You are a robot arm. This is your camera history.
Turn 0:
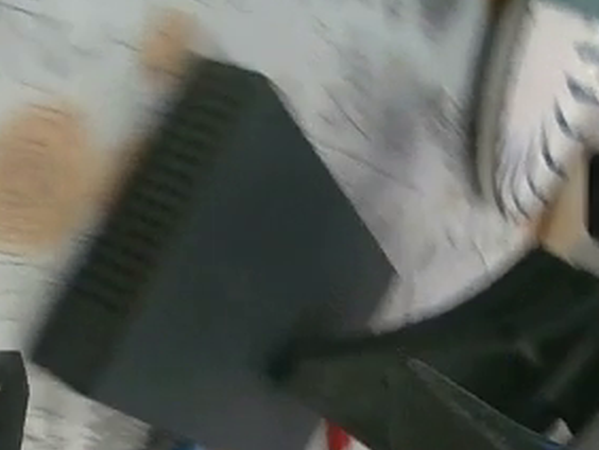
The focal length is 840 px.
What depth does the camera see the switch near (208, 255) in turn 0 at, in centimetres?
23.5 cm.

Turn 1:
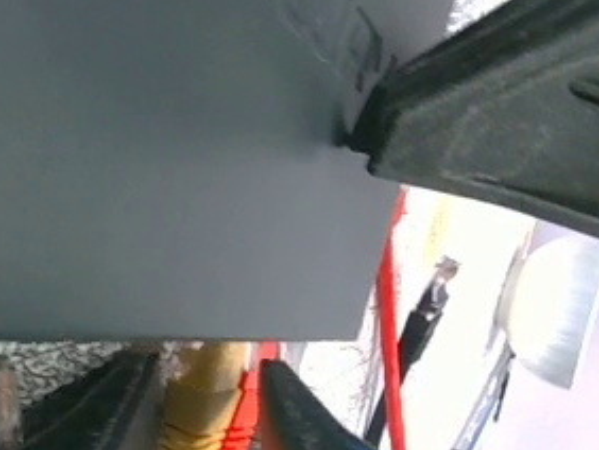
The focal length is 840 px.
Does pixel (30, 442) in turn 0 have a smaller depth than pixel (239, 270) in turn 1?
No.

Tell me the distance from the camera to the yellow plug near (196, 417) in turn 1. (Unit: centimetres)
14.5 cm.

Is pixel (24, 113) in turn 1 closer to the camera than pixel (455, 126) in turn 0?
Yes.

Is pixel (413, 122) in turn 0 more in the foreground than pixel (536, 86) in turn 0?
Yes.

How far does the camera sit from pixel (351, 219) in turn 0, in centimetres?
30.4 cm.

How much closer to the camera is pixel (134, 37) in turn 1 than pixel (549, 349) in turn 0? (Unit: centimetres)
23.3 cm.

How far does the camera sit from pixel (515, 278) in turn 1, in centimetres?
66.2 cm.

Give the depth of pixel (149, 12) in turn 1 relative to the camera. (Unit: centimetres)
7.4 cm.

